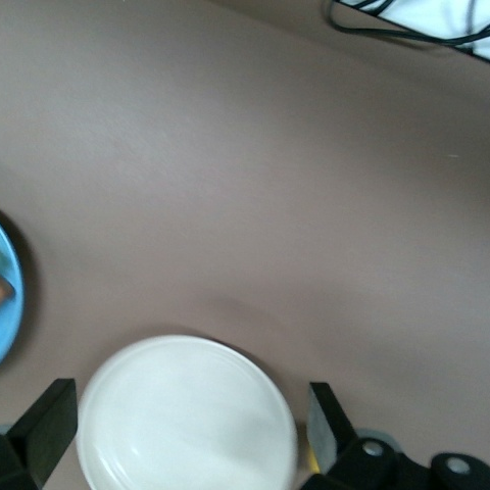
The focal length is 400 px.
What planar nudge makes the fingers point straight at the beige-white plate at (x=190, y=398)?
left 1.8 centimetres, down 11.3 centimetres
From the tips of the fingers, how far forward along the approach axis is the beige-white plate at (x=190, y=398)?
20.7 centimetres
